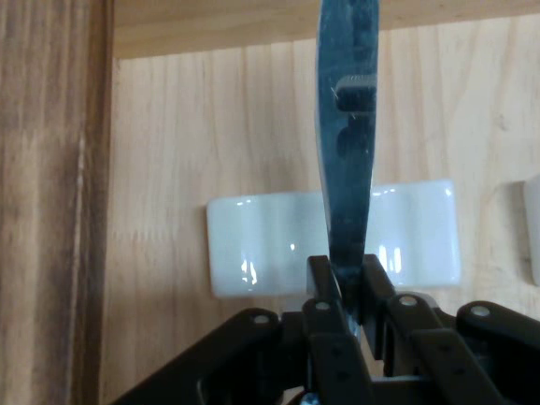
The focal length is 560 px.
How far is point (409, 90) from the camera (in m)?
0.257
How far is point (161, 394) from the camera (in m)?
0.113
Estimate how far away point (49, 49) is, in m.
0.169
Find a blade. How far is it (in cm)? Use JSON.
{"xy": [348, 27], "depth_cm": 15.8}
